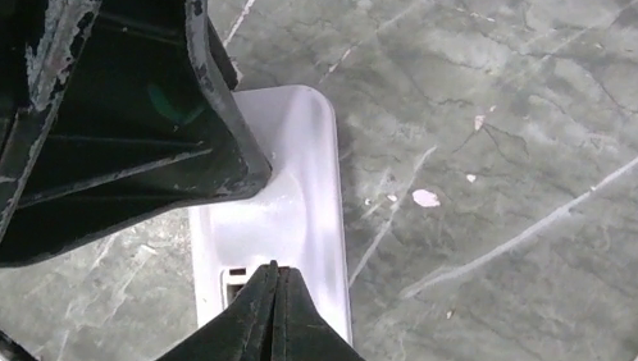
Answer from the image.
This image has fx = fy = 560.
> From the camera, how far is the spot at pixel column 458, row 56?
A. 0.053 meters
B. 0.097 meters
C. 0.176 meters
C
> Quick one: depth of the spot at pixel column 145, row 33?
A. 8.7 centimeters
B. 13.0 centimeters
A
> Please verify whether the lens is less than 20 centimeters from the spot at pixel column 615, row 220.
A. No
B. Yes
B
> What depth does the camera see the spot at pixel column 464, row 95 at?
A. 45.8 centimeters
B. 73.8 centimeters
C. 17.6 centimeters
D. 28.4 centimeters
C
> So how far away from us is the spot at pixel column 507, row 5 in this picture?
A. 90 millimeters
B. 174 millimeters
B
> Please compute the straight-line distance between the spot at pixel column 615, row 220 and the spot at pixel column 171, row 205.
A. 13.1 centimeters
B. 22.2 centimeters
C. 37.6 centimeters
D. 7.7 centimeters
A
